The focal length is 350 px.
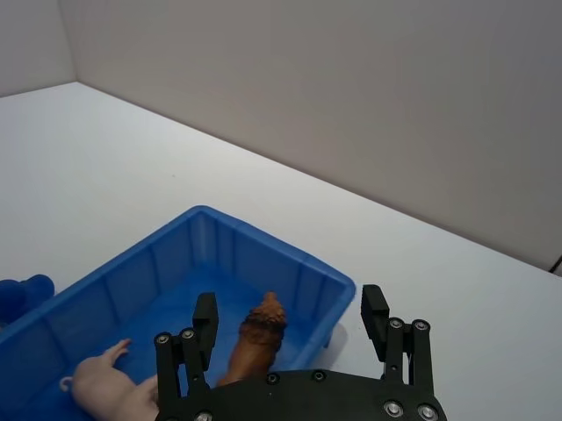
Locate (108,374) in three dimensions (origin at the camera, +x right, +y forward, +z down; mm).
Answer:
(-124, 248, 119)

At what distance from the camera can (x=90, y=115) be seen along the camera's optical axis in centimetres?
65.6

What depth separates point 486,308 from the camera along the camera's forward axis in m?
0.37

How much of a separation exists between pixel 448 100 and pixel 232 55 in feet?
1.06

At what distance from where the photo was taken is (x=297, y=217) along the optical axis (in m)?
0.47

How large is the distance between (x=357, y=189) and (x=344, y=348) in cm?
27.0

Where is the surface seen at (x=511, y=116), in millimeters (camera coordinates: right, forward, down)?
(252, 372, -103)

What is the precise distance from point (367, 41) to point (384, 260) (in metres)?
0.27

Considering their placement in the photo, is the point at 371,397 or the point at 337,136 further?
the point at 337,136

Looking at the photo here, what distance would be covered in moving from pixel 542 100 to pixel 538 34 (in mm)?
64

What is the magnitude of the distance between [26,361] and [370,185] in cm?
43.6

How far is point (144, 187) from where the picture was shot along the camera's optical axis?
1.619 ft

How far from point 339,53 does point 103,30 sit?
1.653 ft

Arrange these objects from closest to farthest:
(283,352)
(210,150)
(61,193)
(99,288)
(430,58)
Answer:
(99,288) → (283,352) → (430,58) → (61,193) → (210,150)

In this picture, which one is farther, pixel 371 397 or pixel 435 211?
pixel 435 211

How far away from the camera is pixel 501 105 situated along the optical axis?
0.37 m

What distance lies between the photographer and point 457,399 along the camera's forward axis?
0.29m

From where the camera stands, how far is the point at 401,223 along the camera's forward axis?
471 mm

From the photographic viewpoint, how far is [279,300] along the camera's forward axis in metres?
0.34

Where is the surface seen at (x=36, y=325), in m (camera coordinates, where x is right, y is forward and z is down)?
(-0.169, 0.238, 0.080)

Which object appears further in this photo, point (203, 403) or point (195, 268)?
point (195, 268)

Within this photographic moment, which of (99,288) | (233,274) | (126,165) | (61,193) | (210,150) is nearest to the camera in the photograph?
(99,288)

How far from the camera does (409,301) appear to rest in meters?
0.37
